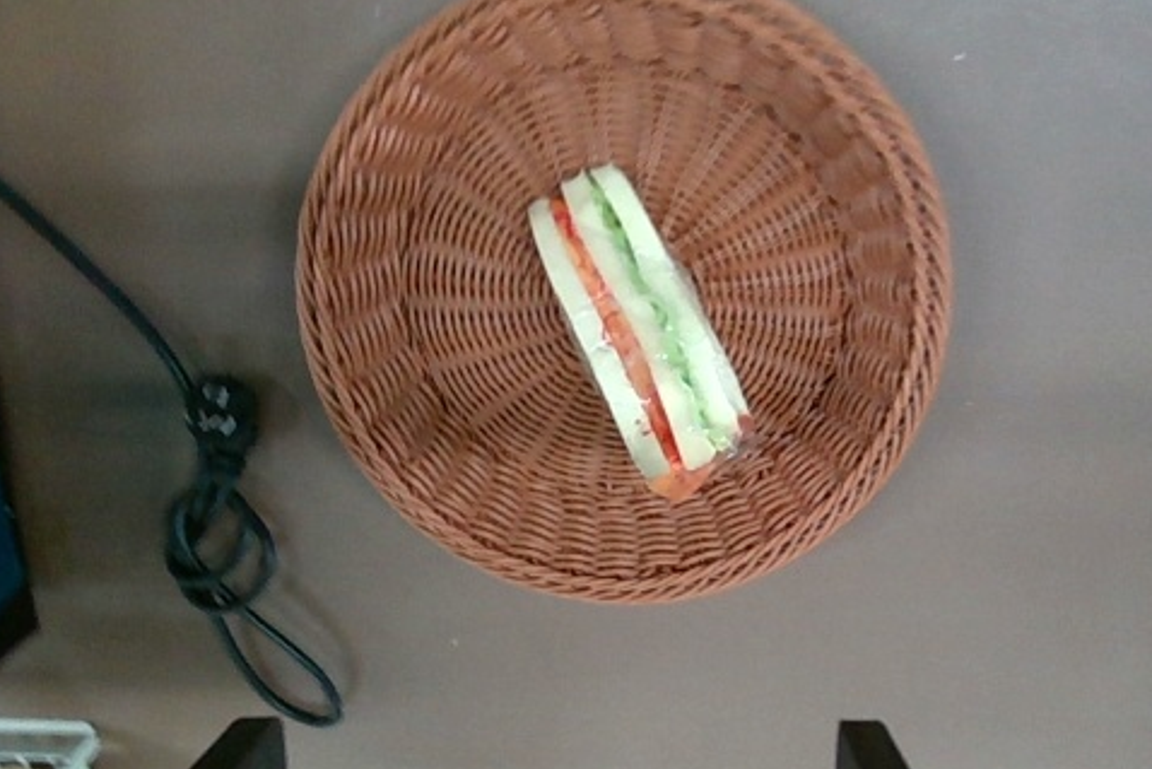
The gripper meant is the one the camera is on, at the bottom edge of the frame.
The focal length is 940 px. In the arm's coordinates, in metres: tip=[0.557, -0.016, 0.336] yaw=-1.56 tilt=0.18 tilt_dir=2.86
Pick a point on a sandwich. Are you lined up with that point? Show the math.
Sandwich: at (637, 329)
Going straight down, the gripper lands at: (633, 374)
Gap right in the image ≈ 0.000 m
Gap up in the image ≈ 0.016 m
Image right, in the arm's axes = (cos(yaw), sin(yaw)) = (cos(-1.56), sin(-1.56)) = (0.011, -1.000)
Image up, in the arm's axes = (-sin(yaw), cos(yaw)) = (1.000, 0.011)
Move = gap right × image right + gap up × image up = 0.000 × (0.011, -1.000) + 0.016 × (1.000, 0.011) = (0.016, 0.000) m
Goal = tip + move = (0.557, -0.016) + (0.016, 0.000) = (0.573, -0.016) m
Distance to move = √(0.016² + 0.000²) = 0.016 m
Lined up (within 0.02 m)? 0.016 < 0.02, so yes
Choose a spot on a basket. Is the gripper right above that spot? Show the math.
Basket: at (403, 276)
Going straight down, the gripper lands at: (633, 374)
Gap right in the image ≈ -0.119 m
Gap up in the image ≈ 0.024 m
Image right, in the arm's axes = (cos(yaw), sin(yaw)) = (cos(-1.56), sin(-1.56)) = (0.011, -1.000)
Image up, in the arm's axes = (-sin(yaw), cos(yaw)) = (1.000, 0.011)
Move = gap right × image right + gap up × image up = -0.119 × (0.011, -1.000) + 0.024 × (1.000, 0.011) = (0.023, 0.119) m
Goal = tip + move = (0.557, -0.016) + (0.023, 0.119) = (0.580, 0.103) m
Distance to move = √(0.023² + 0.119²) = 0.121 m
Lined up (within 0.02 m)? 0.121 ≥ 0.02, so no
